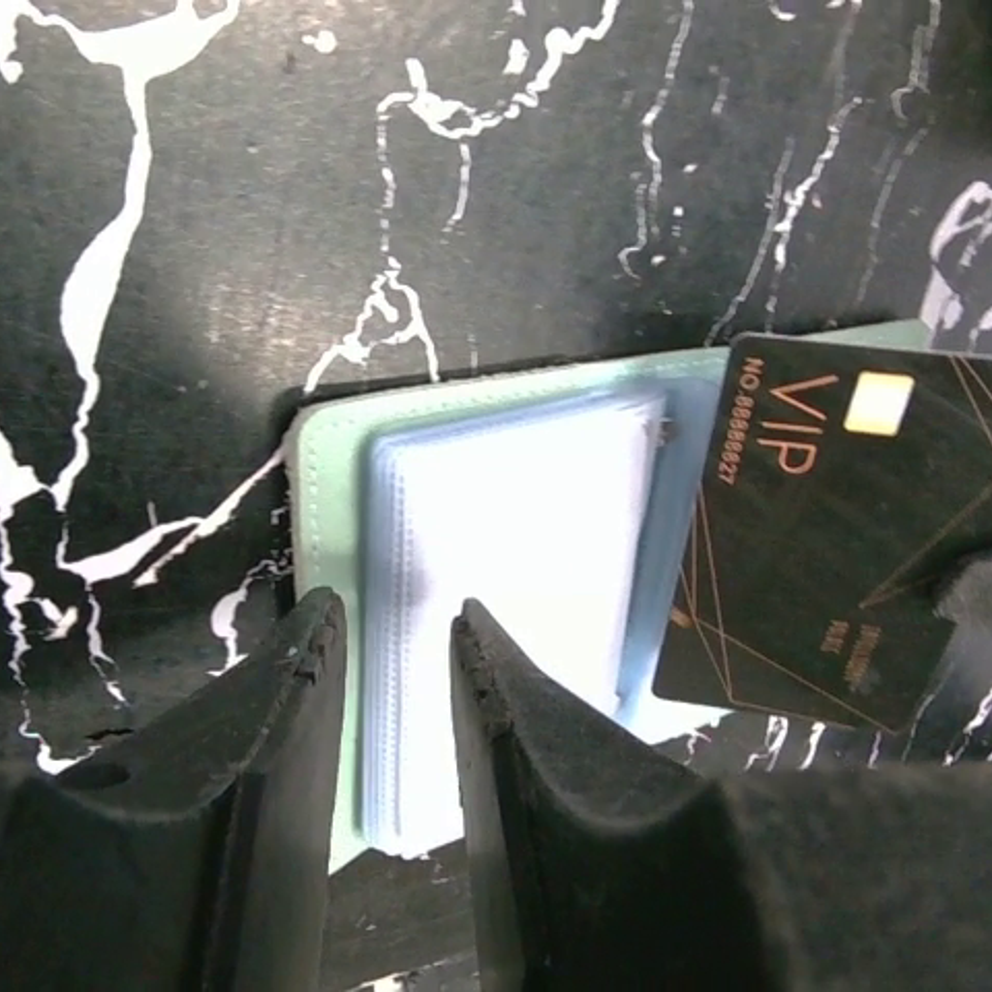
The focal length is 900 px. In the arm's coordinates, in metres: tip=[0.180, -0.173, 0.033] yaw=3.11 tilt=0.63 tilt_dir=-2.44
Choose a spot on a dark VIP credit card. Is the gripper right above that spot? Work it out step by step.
Dark VIP credit card: pixel (877, 439)
Spot straight below the gripper: (372, 588)
Offset right in the image: about 0.082 m
Offset up in the image: about 0.025 m
Image right, in the arm's axes = (cos(yaw), sin(yaw)) = (cos(3.11), sin(3.11)) = (-1.000, 0.032)
Image up, in the arm's axes = (-sin(yaw), cos(yaw)) = (-0.032, -1.000)
Move = offset right * image right + offset up * image up = 0.082 * (-1.000, 0.032) + 0.025 * (-0.032, -1.000) = (-0.083, -0.022) m
Target = tip + move = (0.180, -0.173) + (-0.083, -0.022) = (0.097, -0.195) m
Distance to move = sqrt((-0.083)^2 + (-0.022)^2) = 0.086 m
Lined up (within 0.02 m)? 0.086 >= 0.02, so no
